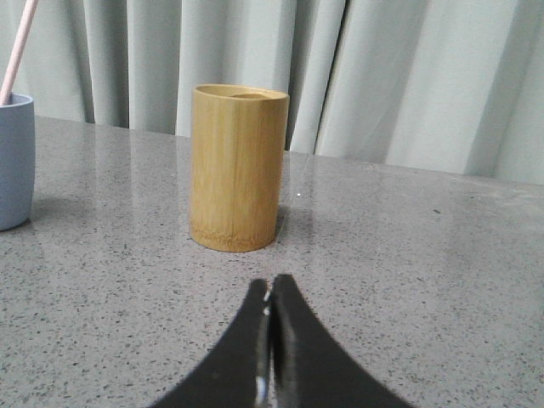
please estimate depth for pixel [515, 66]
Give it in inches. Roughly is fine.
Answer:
24 in
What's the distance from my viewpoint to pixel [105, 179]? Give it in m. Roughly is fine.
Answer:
0.49 m
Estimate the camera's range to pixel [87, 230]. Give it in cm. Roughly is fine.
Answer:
36 cm
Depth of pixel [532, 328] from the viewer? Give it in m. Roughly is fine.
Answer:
0.29 m
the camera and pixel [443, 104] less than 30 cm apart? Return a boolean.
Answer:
false
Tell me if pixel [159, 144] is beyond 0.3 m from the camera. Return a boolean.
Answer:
true
